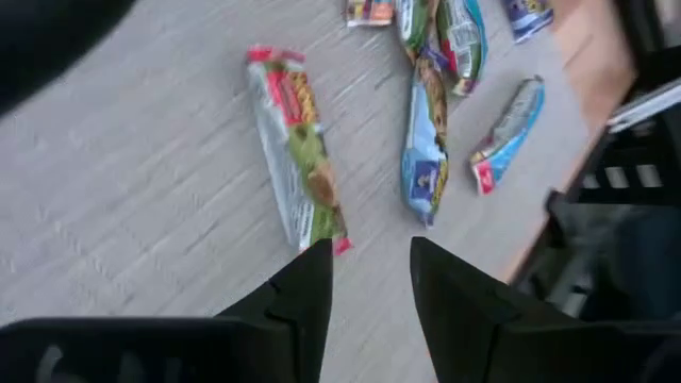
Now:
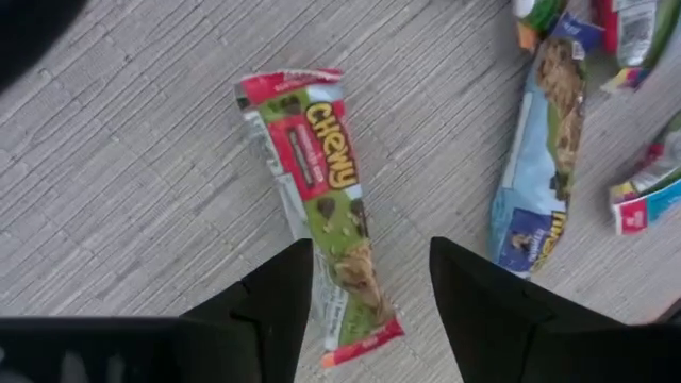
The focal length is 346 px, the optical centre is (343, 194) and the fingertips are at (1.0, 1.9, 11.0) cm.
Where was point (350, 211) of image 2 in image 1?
[318, 140]
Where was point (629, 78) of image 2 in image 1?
[465, 85]
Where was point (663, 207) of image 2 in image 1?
[501, 168]
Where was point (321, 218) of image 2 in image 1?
[298, 140]
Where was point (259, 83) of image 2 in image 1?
[259, 50]
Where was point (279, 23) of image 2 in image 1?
[264, 26]
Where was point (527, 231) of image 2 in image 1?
[426, 173]
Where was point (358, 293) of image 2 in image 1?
[322, 197]
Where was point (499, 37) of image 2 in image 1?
[393, 57]
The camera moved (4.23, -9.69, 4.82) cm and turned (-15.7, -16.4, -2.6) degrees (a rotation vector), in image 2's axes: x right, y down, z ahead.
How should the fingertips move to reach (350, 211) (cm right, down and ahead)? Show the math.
Match in image 1: (318, 140)
Lens distortion: small
With the camera's turn undone = (318, 140) rotated by (15.7, 16.4, 2.6) degrees = (426, 34)
Disparity in y = 34 − 211 = -177 px
Pixels from centre = 34 − 194 = -160 px
Depth = (focal length × move down − pixels from centre × move ahead) ÷ disparity = (346 × (-9.69) − (-160) × 4.82) ÷ (-177) = (-3352.74 − (-771.2)) ÷ (-177) = -2581.54 ÷ (-177) = 14.6 cm
Right of the camera = (x − centre x) × depth ÷ focal length = (350 − 343) × 14.6 ÷ 346 = 0.3 cm
Down from the camera = (y − centre y) × depth ÷ focal length = (211 − 194) × 14.6 ÷ 346 = 0.7 cm
Offset = (right, down, depth) − fingertips = (0.3, 0.7, 14.6) − (1.0, 1.9, 11.0) = (-0.7, -1.2, 3.6) cm
Would closing now pinch that exact spot? no
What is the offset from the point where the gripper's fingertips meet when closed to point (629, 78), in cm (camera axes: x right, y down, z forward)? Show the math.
Match in image 1: (465, 85)
Lens distortion: small
With the camera's turn undone = (465, 85) rotated by (15.7, 16.4, 2.6) degrees = (635, -56)
Disparity in y = -56 − 78 = -134 px
Pixels from centre = -56 − 194 = -250 px
Depth = (focal length × move down − pixels from centre × move ahead) ÷ disparity = (346 × (-9.69) − (-250) × 4.82) ÷ (-134) = (-3352.74 − (-1205)) ÷ (-134) = -2147.74 ÷ (-134) = 16.0 cm
Right of the camera ≈ 13.4 cm
Down from the camera ≈ -5.5 cm
Offset = (right, down, depth) − fingertips = (13.4, -5.5, 16.0) − (1.0, 1.9, 11.0) = (12.4, -7.4, 5.0) cm
Would closing now pinch that exact spot? no
